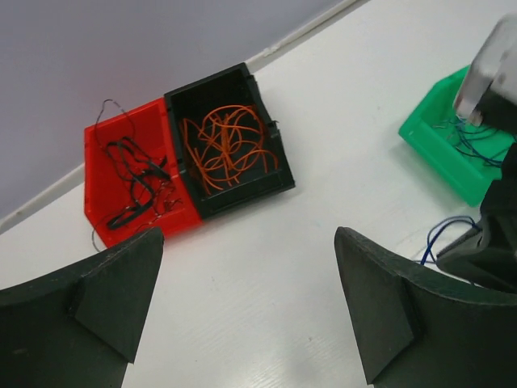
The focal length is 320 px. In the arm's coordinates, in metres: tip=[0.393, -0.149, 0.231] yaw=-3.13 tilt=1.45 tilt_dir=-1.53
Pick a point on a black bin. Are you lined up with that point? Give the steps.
Black bin: at (275, 179)
Where the gripper would land if it went straight down: (308, 319)
Offset right in the picture ≈ -0.019 m
Offset up in the picture ≈ 0.147 m
Picture right, in the arm's axes = (cos(yaw), sin(yaw)) = (cos(-3.13), sin(-3.13)) = (-1.000, -0.012)
Picture up, in the arm's axes = (-sin(yaw), cos(yaw)) = (0.012, -1.000)
Move = offset right × picture right + offset up × picture up = -0.019 × (-1.000, -0.012) + 0.147 × (0.012, -1.000) = (0.021, -0.147) m
New position = tip + move = (0.393, -0.149) + (0.021, -0.147) = (0.414, -0.296) m
Length of the move = √(0.021² + (-0.147)²) = 0.148 m
Lined up (within 0.02 m)? 0.148 ≥ 0.02, so no
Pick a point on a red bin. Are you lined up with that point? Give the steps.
Red bin: at (101, 190)
Where the gripper would land if it went straight down: (308, 319)
Offset right in the picture ≈ -0.234 m
Offset up in the picture ≈ 0.153 m
Picture right, in the arm's axes = (cos(yaw), sin(yaw)) = (cos(-3.13), sin(-3.13)) = (-1.000, -0.012)
Picture up, in the arm's axes = (-sin(yaw), cos(yaw)) = (0.012, -1.000)
Move = offset right × picture right + offset up × picture up = -0.234 × (-1.000, -0.012) + 0.153 × (0.012, -1.000) = (0.236, -0.150) m
New position = tip + move = (0.393, -0.149) + (0.236, -0.150) = (0.629, -0.299) m
Length of the move = √(0.236² + (-0.150)²) = 0.280 m
Lined up (within 0.02 m)? 0.280 ≥ 0.02, so no
